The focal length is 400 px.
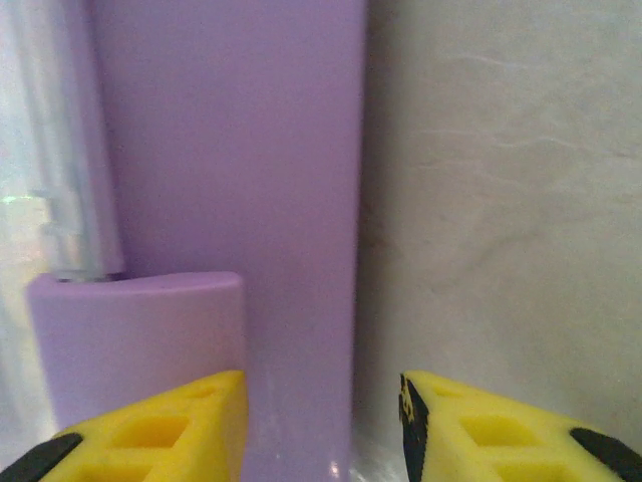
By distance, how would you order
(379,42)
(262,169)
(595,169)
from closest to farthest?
(595,169) < (262,169) < (379,42)

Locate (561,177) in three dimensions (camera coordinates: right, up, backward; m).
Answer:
(0.048, 0.013, -0.077)

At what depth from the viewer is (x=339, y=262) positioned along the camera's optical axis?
0.110 meters

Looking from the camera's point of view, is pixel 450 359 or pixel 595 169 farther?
pixel 450 359

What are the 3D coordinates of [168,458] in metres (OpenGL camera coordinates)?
(-0.022, -0.031, -0.057)

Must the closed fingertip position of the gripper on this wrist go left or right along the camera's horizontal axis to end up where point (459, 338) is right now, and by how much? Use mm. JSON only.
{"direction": "right", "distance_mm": 38}

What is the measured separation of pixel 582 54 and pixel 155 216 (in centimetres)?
9.2

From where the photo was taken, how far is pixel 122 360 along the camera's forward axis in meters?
0.085

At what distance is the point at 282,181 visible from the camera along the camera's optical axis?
0.097 metres

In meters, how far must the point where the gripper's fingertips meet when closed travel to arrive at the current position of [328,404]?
0.034

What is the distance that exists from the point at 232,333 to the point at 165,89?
0.056m

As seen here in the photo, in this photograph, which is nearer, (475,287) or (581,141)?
(581,141)

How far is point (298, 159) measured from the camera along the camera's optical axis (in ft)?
0.320

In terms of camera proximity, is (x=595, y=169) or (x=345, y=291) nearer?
(x=595, y=169)

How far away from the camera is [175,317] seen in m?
0.085

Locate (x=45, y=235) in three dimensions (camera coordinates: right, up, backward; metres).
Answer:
(-0.061, 0.002, -0.088)

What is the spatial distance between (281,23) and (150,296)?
67 mm

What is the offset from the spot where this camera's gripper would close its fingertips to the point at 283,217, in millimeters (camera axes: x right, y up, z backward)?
(-10, 41, -7)

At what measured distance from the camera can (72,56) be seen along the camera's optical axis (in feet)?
0.252

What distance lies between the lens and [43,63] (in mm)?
77

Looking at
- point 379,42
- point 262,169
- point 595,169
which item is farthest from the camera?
point 379,42

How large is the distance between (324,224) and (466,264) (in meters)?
0.039

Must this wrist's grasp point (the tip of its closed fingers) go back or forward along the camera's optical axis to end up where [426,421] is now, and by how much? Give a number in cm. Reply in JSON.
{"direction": "back", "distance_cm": 2.2}

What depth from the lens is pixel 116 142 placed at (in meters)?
0.086

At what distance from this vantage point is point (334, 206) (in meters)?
0.104

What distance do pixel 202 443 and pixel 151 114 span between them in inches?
2.63

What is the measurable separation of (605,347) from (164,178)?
9.7cm
